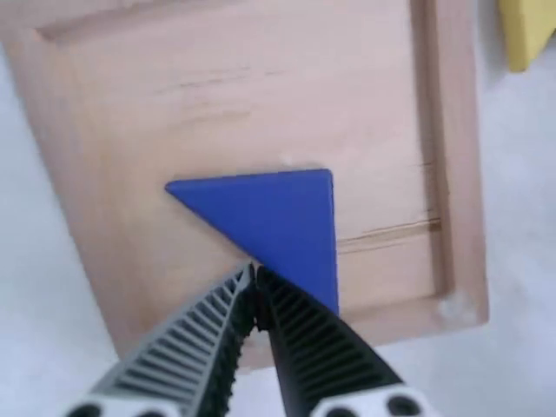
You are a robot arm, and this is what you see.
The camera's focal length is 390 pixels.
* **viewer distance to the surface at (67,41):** 107 millimeters
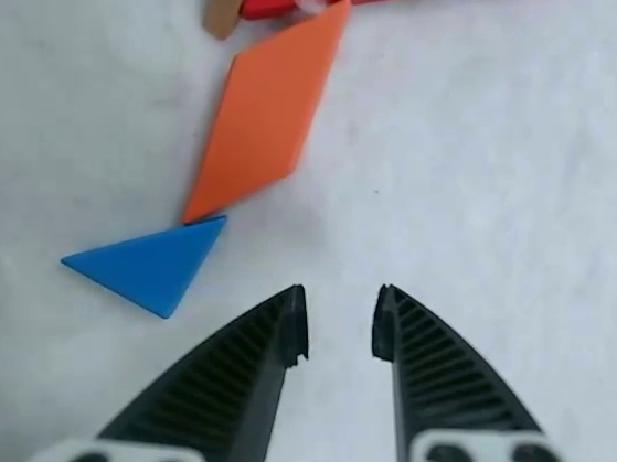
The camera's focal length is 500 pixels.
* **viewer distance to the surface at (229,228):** 154 millimeters
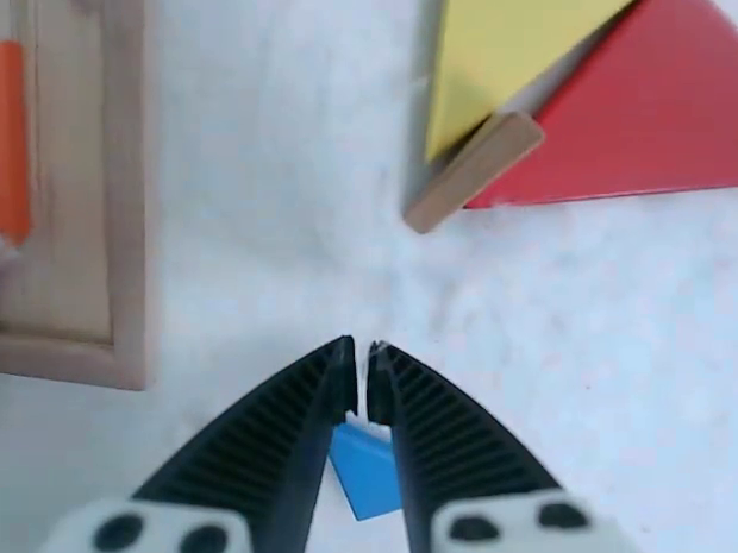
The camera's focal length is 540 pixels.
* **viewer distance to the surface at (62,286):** 157 millimeters
